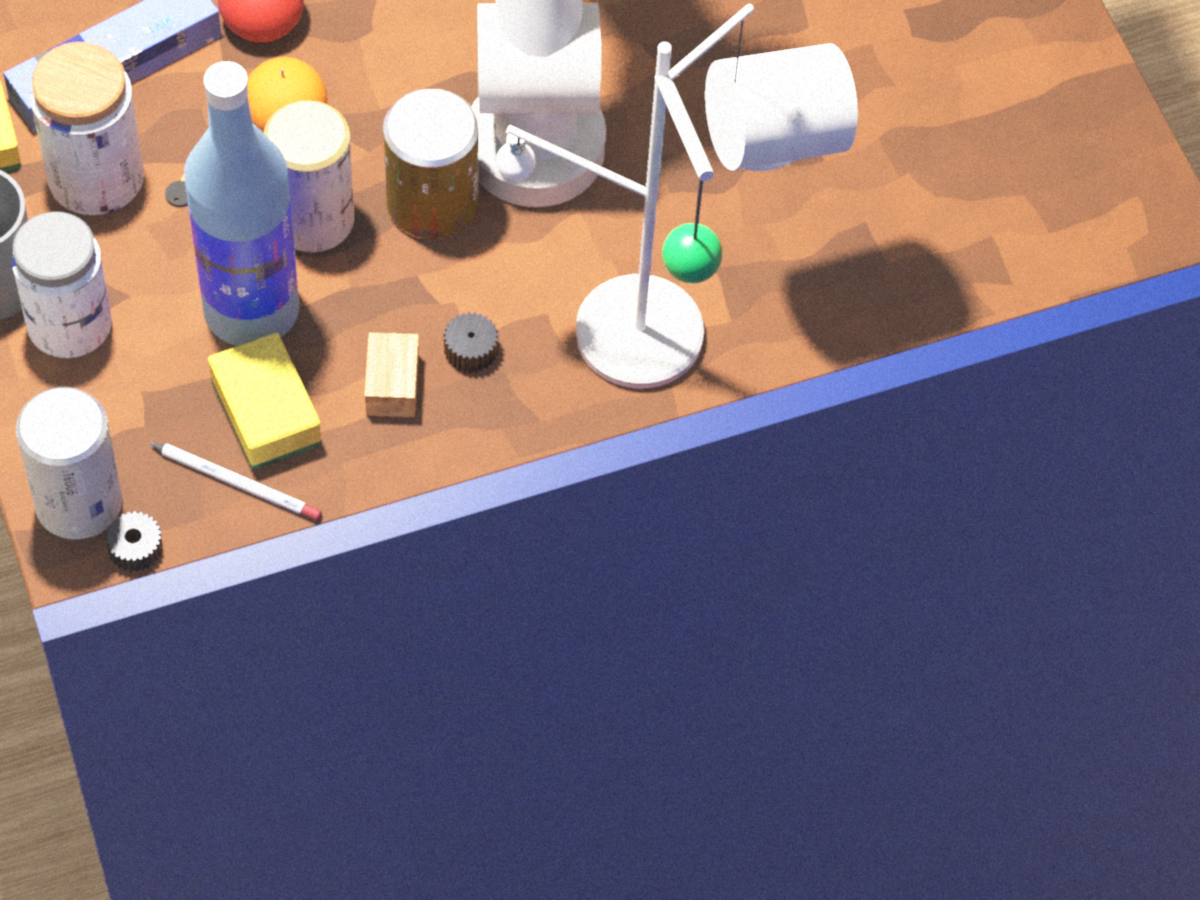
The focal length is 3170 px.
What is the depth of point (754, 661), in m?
2.051
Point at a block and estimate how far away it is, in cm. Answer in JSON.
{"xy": [391, 375], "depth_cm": 243.9}
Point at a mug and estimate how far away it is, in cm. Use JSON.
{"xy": [781, 107], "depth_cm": 231.4}
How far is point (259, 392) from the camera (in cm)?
242.1
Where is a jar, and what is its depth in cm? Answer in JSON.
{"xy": [87, 128], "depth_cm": 243.3}
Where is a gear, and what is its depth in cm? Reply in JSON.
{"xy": [471, 342], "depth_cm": 246.5}
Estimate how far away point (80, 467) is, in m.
2.299
